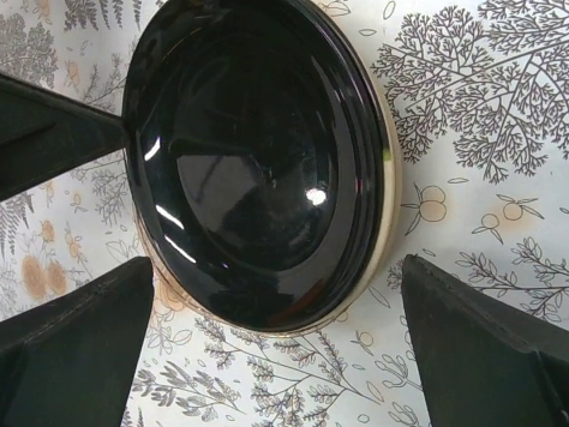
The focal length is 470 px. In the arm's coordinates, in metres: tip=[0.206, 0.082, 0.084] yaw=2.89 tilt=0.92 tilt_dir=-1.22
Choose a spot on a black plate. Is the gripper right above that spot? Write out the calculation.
Black plate: pixel (252, 119)
Spot straight below the gripper: (333, 245)
Error right in the picture ≈ -0.045 m
Error up in the picture ≈ 0.047 m
Picture right, in the arm's axes = (cos(yaw), sin(yaw)) = (cos(2.89), sin(2.89)) = (-0.969, 0.249)
Picture up, in the arm's axes = (-sin(yaw), cos(yaw)) = (-0.249, -0.969)
Move = error right · picture right + error up · picture up = -0.045 · (-0.969, 0.249) + 0.047 · (-0.249, -0.969) = (0.032, -0.057) m
Goal = tip + move = (0.206, 0.082) + (0.032, -0.057) = (0.238, 0.025) m
Distance to move = √(0.032² + (-0.057)²) = 0.065 m
Lined up (within 0.02 m)? 0.065 ≥ 0.02, so no
